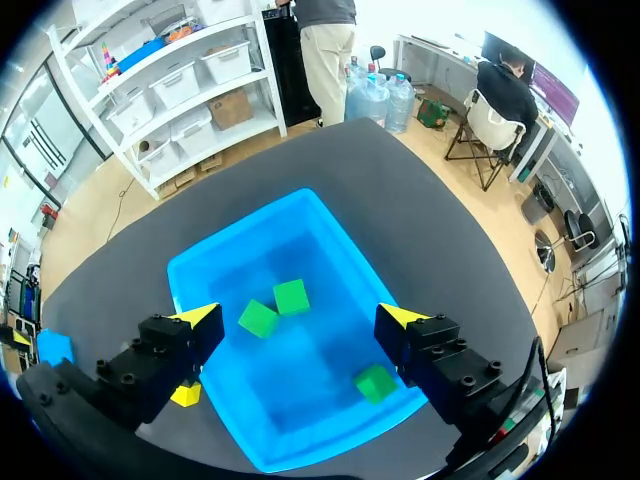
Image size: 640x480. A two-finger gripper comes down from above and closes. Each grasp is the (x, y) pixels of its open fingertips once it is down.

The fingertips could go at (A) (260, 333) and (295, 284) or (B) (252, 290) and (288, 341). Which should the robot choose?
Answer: B

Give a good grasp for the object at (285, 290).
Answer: [[267, 292], [291, 329]]

